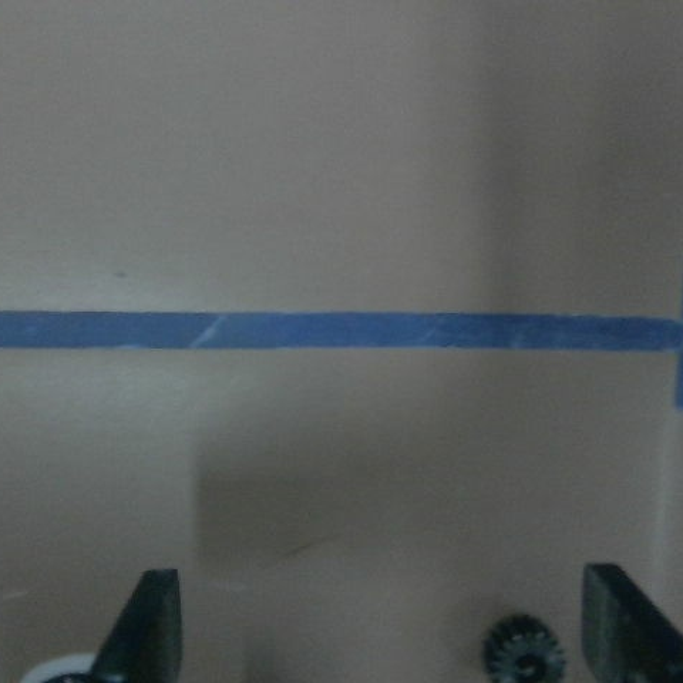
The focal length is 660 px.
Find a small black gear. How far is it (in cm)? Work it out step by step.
Location: (522, 653)
Endpoints: (484, 648), (561, 648)
Apparent size = 561 - 484 = 77 px
Actual size ≈ 2.3 cm
Distance = focal length × actual size / apparent size = 660 × 2.3 / 77 = 19.7 cm
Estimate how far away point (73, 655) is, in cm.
18.8
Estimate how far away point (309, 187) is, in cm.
18.2
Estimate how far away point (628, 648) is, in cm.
12.3
